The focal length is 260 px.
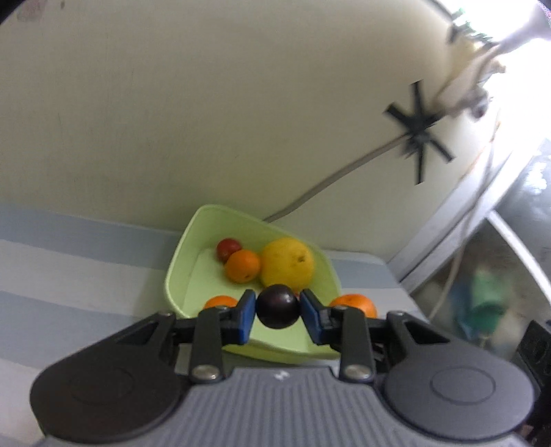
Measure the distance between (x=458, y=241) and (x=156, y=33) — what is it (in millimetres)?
668

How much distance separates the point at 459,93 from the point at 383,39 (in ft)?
0.46

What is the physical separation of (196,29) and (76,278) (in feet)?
0.80

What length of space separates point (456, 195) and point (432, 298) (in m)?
0.27

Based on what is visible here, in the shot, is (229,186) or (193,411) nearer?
(193,411)

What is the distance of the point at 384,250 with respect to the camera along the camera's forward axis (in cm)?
55.5

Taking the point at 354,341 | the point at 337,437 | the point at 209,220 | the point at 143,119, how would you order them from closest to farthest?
the point at 337,437, the point at 354,341, the point at 143,119, the point at 209,220

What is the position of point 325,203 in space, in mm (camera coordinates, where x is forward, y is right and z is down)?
(373, 66, -48)

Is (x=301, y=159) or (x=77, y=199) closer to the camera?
(x=77, y=199)

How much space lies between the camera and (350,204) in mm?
396

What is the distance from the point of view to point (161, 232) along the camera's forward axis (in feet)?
0.94

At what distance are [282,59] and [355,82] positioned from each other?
0.09 meters

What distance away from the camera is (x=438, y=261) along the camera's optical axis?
1.791 ft

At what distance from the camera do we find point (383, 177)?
1.239 feet

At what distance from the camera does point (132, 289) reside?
20.8 cm

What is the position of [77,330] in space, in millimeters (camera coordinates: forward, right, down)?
(146, -163, 76)

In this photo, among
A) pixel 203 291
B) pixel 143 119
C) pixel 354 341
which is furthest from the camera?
pixel 203 291

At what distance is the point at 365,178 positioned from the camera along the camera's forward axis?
36.5cm

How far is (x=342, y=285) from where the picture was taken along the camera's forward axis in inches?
15.31

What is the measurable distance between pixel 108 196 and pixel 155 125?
97mm

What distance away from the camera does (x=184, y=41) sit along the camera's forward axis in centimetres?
16.0

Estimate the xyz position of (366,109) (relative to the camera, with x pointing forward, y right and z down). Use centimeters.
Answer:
(27.5, 10.5, -15.6)

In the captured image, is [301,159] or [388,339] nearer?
[388,339]
